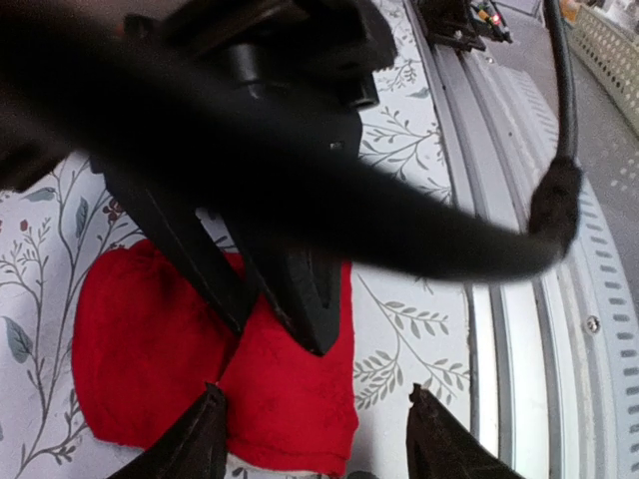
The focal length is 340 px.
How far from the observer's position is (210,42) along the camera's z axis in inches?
2.49

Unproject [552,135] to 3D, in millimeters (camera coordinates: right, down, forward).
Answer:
(199, -84, 231)

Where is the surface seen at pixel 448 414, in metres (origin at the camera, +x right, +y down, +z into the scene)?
(0.034, 0.046, 0.074)

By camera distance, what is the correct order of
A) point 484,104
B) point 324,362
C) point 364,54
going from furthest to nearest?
point 484,104 → point 324,362 → point 364,54

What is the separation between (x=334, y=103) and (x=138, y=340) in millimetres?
113

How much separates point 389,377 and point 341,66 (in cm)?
11.3

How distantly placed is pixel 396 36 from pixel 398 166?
0.203 meters

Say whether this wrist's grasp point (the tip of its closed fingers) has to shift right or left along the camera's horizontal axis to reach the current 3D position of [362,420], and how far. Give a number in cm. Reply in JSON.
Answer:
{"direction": "right", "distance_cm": 1.7}

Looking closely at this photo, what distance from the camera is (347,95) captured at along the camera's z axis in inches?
3.84

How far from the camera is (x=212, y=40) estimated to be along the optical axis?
0.206 ft

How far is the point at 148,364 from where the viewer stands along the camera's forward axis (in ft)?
0.373

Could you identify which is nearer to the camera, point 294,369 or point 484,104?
point 294,369

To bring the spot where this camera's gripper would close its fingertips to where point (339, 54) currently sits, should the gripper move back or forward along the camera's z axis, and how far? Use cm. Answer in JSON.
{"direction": "back", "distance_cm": 2.3}

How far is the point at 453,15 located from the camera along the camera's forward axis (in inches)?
12.67

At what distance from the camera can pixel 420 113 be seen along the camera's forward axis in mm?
226

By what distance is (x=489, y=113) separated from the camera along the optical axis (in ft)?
0.777

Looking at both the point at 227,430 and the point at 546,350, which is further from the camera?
the point at 546,350

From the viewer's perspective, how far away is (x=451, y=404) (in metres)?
0.121

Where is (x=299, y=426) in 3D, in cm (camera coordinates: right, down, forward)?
(-0.5, 5.4, 8.6)

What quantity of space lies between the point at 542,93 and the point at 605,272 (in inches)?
8.27

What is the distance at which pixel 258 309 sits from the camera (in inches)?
4.01

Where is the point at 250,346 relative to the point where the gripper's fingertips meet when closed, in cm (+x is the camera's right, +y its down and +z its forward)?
(-2.0, -1.9, 0.2)

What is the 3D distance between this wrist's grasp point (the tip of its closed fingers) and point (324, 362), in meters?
0.014

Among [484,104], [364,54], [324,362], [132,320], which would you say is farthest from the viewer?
[484,104]

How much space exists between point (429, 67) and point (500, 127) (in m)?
0.089

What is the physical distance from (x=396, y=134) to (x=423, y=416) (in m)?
0.176
